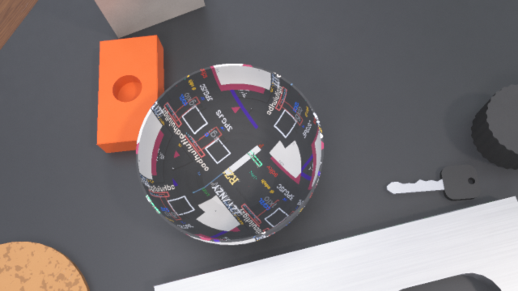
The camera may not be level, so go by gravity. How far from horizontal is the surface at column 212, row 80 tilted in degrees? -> 82 deg.
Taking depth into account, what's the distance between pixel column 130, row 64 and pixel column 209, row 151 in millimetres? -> 74 millimetres.
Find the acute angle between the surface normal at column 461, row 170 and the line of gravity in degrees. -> 0 deg.
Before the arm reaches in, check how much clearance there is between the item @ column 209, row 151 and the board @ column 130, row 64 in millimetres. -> 10 millimetres.
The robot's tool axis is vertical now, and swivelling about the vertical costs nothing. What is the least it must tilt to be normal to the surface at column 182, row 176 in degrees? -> 46 deg.
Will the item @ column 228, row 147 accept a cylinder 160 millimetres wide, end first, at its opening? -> No.
